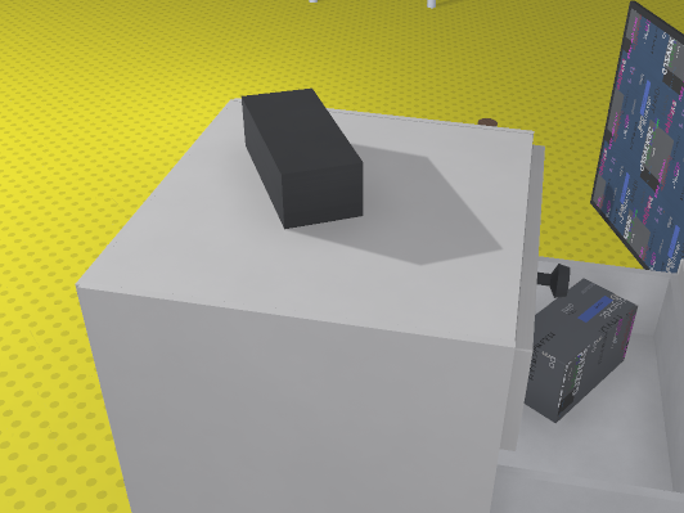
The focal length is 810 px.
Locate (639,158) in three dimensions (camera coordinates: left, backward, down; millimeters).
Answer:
(-448, -1188, -148)

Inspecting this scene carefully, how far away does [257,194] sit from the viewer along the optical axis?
63.4cm

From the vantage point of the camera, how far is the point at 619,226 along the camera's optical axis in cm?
127.4

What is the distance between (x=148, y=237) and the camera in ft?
1.924

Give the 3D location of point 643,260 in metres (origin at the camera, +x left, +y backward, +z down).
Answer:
(-0.462, -1.209, 0.006)

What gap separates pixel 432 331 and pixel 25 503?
0.745 meters

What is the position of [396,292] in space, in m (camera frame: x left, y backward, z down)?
(-0.036, -0.532, 0.024)

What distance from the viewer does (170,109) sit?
6.430 ft

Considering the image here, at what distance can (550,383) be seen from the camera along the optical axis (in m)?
0.686

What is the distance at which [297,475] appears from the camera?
598mm

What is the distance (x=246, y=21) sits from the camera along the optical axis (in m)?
2.468

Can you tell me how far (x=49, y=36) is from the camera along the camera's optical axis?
92.25 inches

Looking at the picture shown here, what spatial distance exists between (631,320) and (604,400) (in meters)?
0.078

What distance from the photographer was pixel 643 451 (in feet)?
2.212
